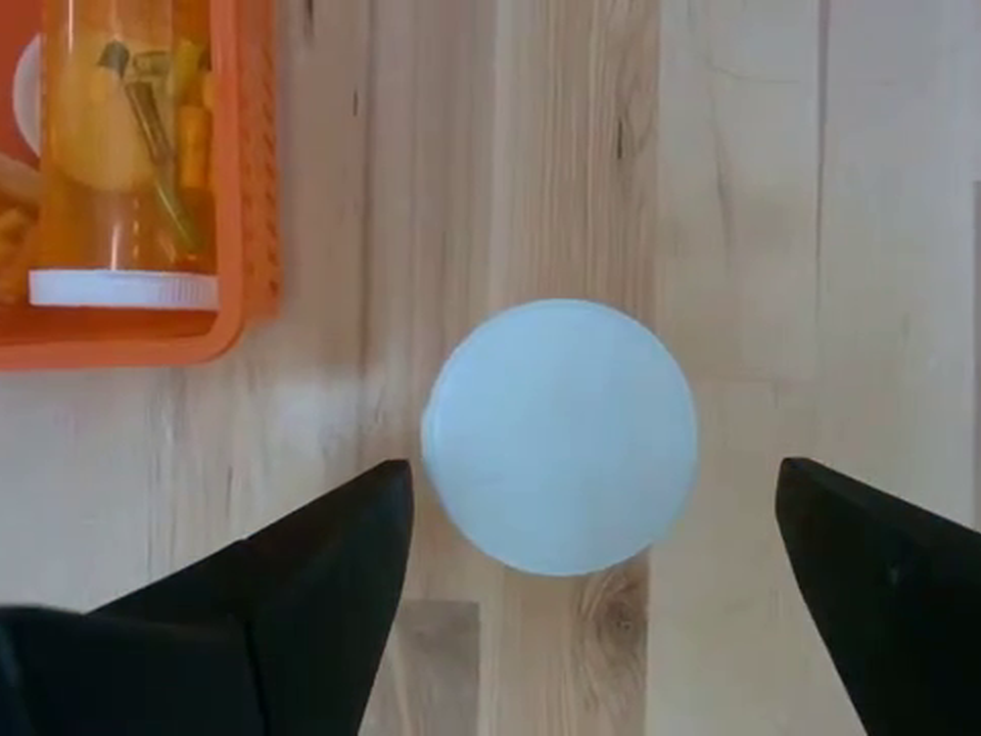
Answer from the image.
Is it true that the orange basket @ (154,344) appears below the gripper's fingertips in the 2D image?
no
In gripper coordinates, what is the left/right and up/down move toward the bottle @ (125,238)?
99 millimetres left and 35 millimetres up
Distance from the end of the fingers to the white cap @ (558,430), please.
13 millimetres
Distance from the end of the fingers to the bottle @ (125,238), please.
114 millimetres
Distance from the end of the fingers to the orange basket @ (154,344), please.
82 millimetres
